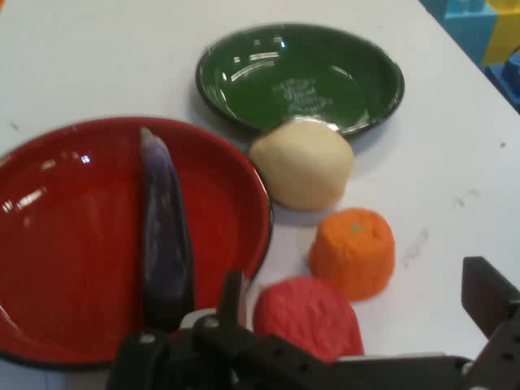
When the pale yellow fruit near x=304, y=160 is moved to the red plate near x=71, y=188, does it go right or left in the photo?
left
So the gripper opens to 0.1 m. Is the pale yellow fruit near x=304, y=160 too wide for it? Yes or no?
No
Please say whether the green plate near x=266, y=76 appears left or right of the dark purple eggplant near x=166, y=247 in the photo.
right
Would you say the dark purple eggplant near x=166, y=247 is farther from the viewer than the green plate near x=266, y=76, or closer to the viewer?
closer
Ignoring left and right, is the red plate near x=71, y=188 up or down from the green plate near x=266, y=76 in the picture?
down
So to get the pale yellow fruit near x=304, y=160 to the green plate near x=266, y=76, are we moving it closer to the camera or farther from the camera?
farther
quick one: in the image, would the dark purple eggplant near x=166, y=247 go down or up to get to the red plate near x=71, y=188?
up
